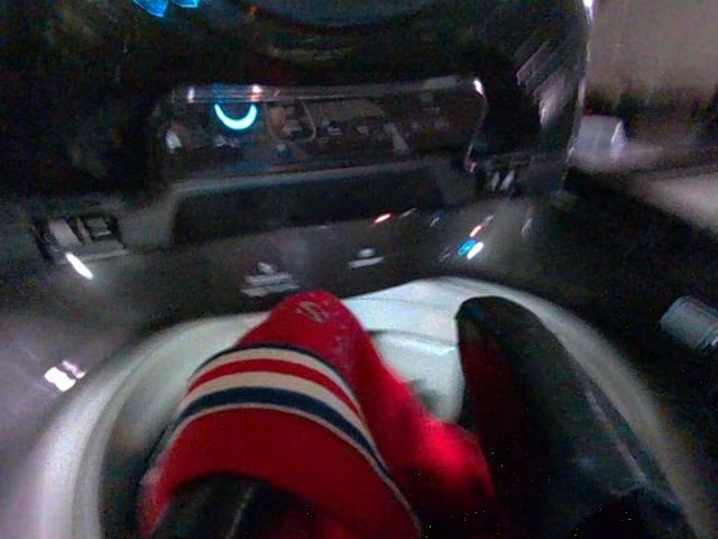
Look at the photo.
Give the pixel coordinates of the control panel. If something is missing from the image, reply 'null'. <315, 124>
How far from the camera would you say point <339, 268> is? About 16.5 inches
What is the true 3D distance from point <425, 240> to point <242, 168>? About 7.2 inches
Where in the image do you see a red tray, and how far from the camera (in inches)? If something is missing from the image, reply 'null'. null
